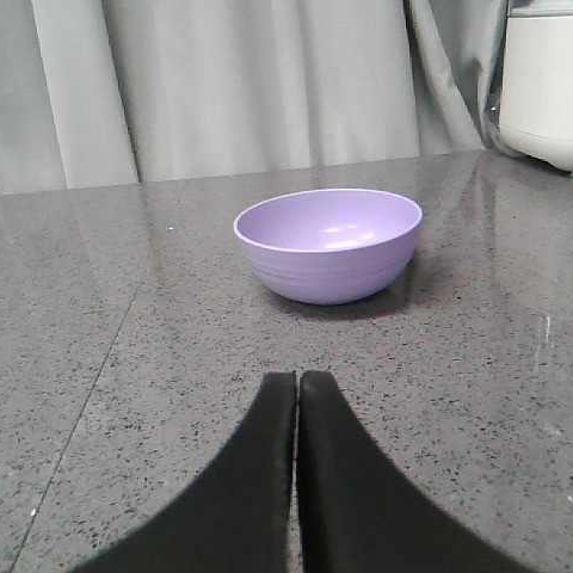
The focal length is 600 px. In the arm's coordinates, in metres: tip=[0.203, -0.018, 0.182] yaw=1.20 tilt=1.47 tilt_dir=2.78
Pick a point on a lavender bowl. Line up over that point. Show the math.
Lavender bowl: at (338, 263)
Where the gripper would land: below the image
Gap right in the image ≈ 0.024 m
Gap up in the image ≈ 0.235 m
Image right, in the arm's axes = (cos(yaw), sin(yaw)) = (cos(1.20), sin(1.20)) = (0.362, 0.932)
Image up, in the arm's axes = (-sin(yaw), cos(yaw)) = (-0.932, 0.362)
Move = gap right × image right + gap up × image up = 0.024 × (0.362, 0.932) + 0.235 × (-0.932, 0.362) = (-0.210, 0.107) m
Target = tip + move = (0.203, -0.018) + (-0.210, 0.107) = (-0.007, 0.089) m
Length of the move = √((-0.210)² + 0.107²) = 0.236 m
Already lined up (within 0.02 m)? 0.236 ≥ 0.02, so no
